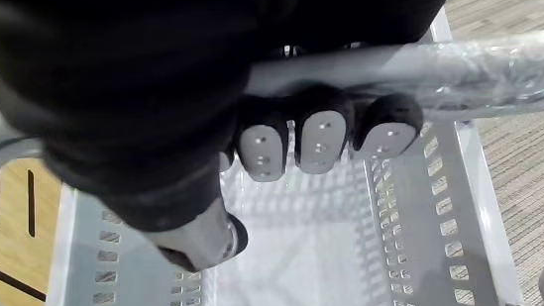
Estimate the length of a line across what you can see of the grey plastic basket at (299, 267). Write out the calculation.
Actual size ≈ 22.1 cm
Endpoints: (53, 267), (513, 267)
Size in the image = 513 - 53 = 460 px
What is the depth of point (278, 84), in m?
0.082
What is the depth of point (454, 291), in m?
0.174
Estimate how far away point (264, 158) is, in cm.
9.5
